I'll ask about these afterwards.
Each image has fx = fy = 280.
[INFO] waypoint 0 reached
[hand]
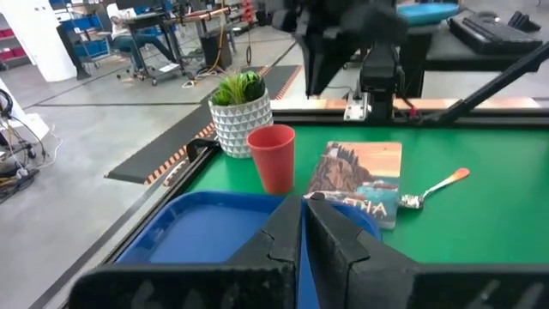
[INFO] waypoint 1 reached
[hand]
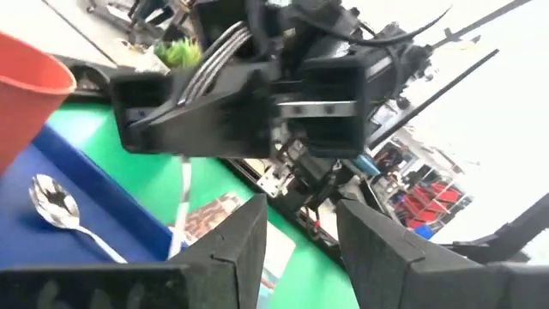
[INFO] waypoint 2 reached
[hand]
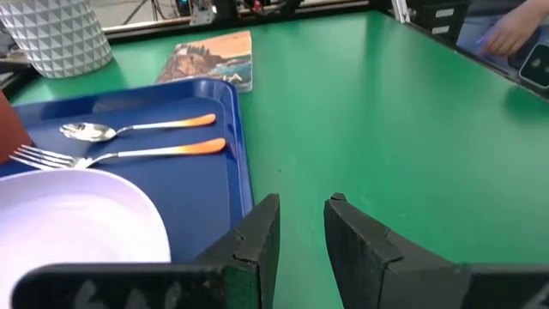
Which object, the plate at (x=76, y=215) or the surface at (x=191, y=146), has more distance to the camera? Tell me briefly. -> The surface at (x=191, y=146) is the farther one.
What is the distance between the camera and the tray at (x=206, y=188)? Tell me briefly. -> 27.0 cm from the camera.
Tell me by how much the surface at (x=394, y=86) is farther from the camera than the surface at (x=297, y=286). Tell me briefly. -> That's about 20.7 cm.
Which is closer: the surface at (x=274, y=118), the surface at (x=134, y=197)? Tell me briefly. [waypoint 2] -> Should be the surface at (x=134, y=197).
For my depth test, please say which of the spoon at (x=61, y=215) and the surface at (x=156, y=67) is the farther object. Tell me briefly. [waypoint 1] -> The surface at (x=156, y=67) lies farther out.
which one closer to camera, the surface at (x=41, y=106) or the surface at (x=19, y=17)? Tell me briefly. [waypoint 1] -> The closer one is the surface at (x=41, y=106).
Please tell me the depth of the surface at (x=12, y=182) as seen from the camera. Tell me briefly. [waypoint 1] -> Somewhere near 27.2 cm.
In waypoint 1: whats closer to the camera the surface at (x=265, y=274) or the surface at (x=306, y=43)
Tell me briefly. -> The surface at (x=306, y=43) is closer to the camera.
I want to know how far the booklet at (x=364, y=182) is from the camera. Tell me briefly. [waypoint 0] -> Its depth is about 55.3 cm.
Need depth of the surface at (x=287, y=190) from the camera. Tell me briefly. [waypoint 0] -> Approximately 56.1 cm.
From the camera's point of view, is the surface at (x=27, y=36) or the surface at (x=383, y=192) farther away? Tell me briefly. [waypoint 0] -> The surface at (x=27, y=36), it's more distant.
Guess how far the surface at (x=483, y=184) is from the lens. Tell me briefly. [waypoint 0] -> Depth: 51.2 cm.
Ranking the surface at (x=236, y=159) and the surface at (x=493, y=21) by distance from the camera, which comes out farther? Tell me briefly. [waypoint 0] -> The surface at (x=493, y=21), I'd say.
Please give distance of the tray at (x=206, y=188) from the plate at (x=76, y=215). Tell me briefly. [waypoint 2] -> roughly 11.8 cm
